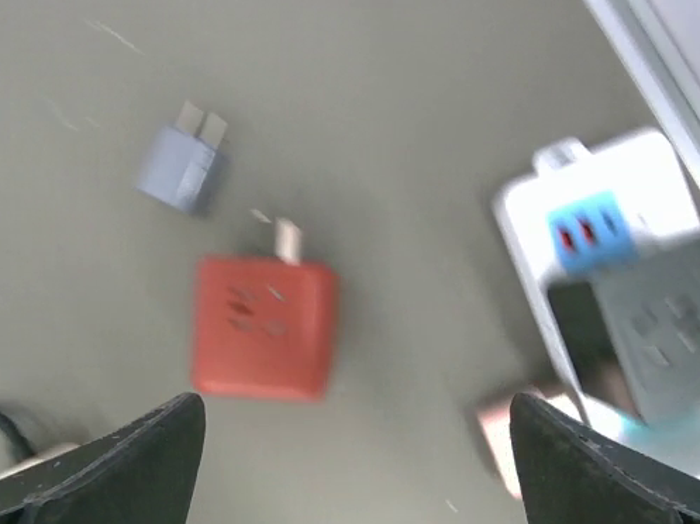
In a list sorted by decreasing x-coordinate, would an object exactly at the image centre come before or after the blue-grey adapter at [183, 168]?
before
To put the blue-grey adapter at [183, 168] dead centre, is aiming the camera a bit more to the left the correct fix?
yes
